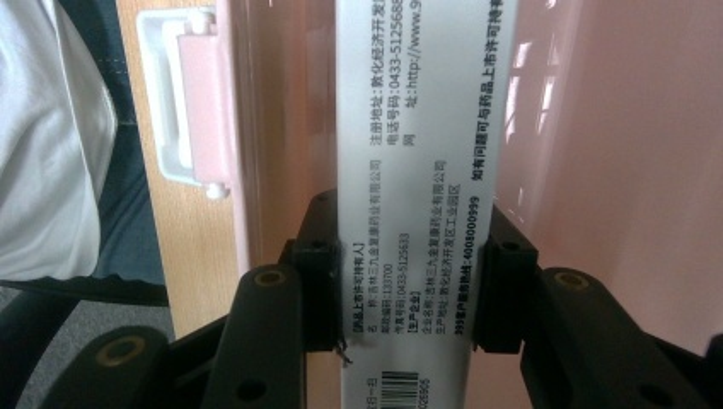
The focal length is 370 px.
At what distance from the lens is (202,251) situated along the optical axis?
0.757ft

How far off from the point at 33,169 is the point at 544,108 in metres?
0.296

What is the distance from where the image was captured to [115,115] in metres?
0.225

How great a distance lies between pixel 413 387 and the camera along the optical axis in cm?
8.7

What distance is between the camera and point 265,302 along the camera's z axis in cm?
6.5

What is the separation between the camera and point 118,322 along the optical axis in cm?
94.5

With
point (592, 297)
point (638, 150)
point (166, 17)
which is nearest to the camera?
point (592, 297)

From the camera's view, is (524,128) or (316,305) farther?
(524,128)

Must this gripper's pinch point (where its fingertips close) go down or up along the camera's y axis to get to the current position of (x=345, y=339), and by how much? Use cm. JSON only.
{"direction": "down", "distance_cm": 2.4}

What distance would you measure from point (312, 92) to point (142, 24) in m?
0.104

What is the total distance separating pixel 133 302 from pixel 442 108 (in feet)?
1.499

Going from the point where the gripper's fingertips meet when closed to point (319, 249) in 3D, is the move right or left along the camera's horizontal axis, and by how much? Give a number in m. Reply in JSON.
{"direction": "left", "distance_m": 0.017}

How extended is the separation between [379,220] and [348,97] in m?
0.025

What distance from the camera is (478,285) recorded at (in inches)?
3.12

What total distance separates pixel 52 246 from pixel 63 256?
1.3 centimetres

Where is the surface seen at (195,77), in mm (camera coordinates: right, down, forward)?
(-36, -27, 79)

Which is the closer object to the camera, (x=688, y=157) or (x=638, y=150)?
(x=688, y=157)

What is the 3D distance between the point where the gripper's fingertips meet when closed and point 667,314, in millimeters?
124

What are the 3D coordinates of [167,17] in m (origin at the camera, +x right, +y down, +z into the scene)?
(-0.048, -0.046, 0.092)

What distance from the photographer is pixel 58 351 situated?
3.194 ft

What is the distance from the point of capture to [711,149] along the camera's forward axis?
0.131m

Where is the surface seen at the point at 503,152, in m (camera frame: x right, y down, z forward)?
(0.084, -0.030, 0.217)

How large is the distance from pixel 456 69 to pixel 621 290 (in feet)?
0.540

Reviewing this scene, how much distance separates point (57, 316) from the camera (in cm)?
42.9

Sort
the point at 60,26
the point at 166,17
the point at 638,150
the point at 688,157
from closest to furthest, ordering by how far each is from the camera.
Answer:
1. the point at 166,17
2. the point at 688,157
3. the point at 638,150
4. the point at 60,26

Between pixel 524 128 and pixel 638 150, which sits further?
pixel 524 128

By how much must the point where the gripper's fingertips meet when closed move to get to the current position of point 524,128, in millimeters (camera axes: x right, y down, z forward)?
(85, -50, 100)
